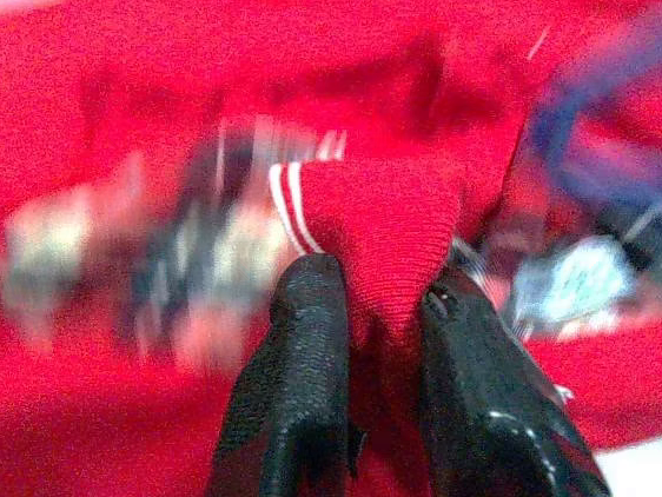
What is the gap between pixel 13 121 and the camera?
0.165 meters

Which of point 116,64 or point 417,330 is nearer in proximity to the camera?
point 417,330

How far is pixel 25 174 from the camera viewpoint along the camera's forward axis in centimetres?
15.4

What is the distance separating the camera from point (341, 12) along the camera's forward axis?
0.176m

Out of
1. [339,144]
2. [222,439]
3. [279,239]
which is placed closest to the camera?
[222,439]

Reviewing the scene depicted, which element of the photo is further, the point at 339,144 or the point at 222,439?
the point at 339,144

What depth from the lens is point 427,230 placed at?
0.082m

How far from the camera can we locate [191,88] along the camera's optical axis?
166mm

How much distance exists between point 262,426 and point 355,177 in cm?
5.5

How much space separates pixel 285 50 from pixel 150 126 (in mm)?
55

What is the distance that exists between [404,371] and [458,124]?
0.100 meters

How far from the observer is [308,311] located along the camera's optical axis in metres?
0.071

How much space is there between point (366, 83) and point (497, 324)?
4.74 inches

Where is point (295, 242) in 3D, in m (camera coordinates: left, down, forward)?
(0.008, -0.001, 0.105)

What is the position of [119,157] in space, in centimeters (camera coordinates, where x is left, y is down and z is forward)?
(7.0, -3.0, 15.6)

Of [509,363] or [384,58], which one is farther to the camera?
[384,58]

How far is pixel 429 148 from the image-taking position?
0.487 ft

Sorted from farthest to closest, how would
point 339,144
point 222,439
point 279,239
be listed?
point 339,144, point 279,239, point 222,439

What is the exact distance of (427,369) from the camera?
6.9cm

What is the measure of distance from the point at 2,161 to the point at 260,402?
147mm

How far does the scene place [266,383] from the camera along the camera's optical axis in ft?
0.206

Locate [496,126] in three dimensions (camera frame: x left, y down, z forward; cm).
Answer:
(-5.2, -3.8, 14.4)
